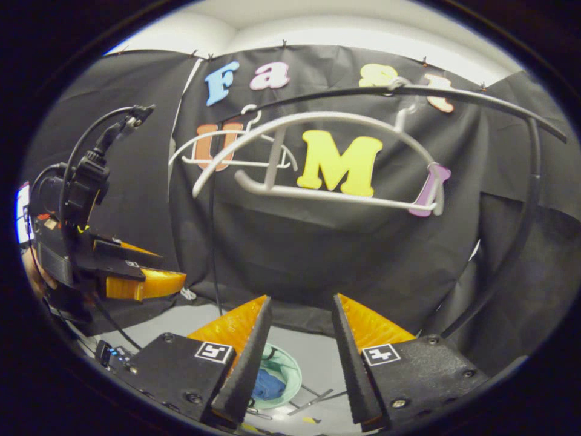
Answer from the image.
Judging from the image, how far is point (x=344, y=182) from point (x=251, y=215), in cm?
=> 48.3 cm
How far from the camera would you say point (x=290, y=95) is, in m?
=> 0.775 m
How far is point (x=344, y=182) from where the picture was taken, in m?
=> 0.855 m
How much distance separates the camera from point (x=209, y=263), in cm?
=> 108.5 cm
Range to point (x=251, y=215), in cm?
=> 94.0 cm
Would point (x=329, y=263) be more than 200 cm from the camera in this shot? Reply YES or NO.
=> NO
